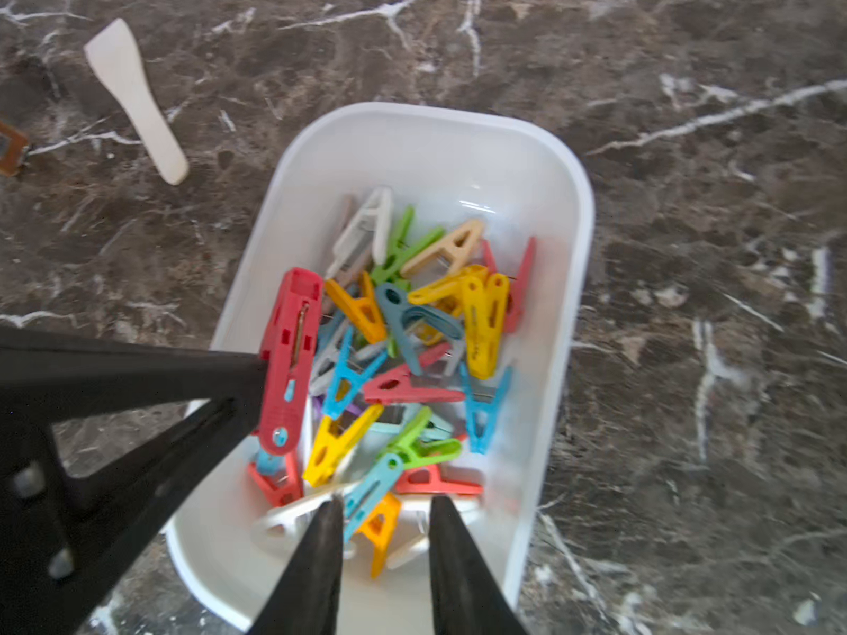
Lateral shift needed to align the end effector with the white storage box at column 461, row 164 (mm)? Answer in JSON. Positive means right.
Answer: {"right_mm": 44}
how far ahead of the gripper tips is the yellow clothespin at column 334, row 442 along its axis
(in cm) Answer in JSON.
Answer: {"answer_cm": 8.5}
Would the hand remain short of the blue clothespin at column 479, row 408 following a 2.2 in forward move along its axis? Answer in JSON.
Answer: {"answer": true}
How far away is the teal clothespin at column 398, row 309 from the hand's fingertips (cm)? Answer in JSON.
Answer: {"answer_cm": 11.8}
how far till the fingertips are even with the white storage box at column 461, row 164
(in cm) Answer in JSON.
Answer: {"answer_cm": 16.2}
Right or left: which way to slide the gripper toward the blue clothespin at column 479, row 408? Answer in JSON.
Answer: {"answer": "right"}
